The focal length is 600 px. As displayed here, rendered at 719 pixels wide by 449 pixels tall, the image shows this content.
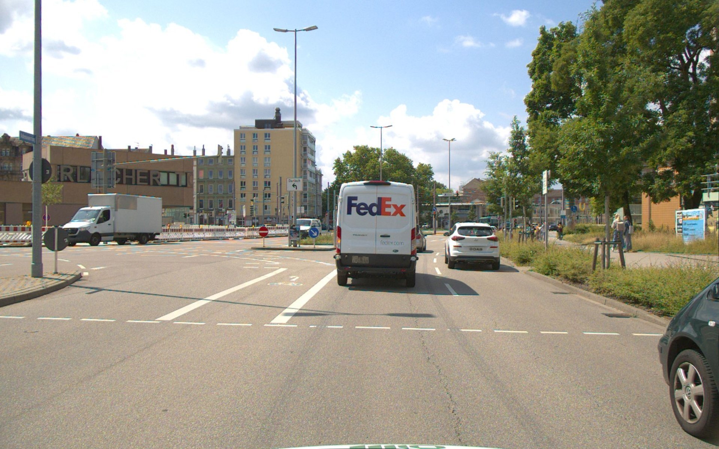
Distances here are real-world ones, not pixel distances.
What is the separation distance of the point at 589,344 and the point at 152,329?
613 centimetres

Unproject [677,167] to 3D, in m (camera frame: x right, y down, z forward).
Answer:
(18.70, -3.04, 36.20)

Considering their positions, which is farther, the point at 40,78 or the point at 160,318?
the point at 40,78

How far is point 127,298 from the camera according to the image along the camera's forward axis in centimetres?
1198

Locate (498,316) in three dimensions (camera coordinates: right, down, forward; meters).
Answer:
(2.34, 1.59, 10.61)

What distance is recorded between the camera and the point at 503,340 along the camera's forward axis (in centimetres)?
825

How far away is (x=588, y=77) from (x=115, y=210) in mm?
30430

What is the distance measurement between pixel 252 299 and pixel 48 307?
3.67 m

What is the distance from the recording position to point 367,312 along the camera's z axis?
1065 centimetres

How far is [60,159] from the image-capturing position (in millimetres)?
51423

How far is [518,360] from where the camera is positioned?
710 centimetres

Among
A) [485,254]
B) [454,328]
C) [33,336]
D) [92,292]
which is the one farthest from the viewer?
[485,254]

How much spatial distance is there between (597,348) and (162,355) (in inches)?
214

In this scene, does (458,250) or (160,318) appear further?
(458,250)

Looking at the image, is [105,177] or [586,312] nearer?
[586,312]

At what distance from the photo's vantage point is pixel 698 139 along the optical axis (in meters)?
34.3

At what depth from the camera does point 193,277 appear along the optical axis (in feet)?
54.3

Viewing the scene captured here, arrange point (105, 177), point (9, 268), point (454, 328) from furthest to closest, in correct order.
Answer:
point (105, 177), point (9, 268), point (454, 328)

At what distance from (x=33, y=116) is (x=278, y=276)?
7354 millimetres

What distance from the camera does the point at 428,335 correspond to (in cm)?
855

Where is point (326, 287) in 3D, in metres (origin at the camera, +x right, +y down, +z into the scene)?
(-0.95, 1.55, 14.67)

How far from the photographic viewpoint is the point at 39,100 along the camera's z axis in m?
14.4

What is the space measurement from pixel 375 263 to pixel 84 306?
247 inches
